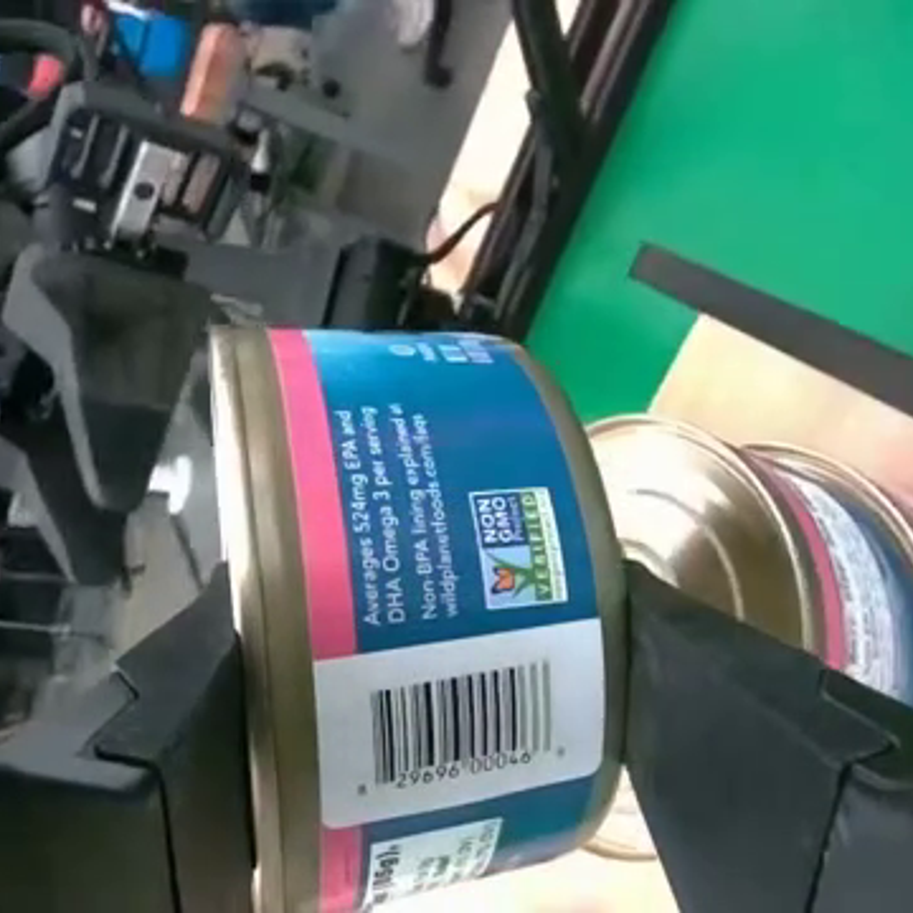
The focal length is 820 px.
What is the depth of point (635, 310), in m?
0.489
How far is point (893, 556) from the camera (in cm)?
16.0
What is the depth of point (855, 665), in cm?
14.6
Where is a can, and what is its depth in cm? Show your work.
Position in the image: (417, 523)
Opposite edges: (236, 623), (622, 586)
Apparent span = sqrt((622 - 236)^2 + (623 - 586)^2) = 388 px
Actual span ≈ 4.3 cm
Distance = focal length * actual span / apparent span = 820 * 4.3 / 388 = 9.1 cm
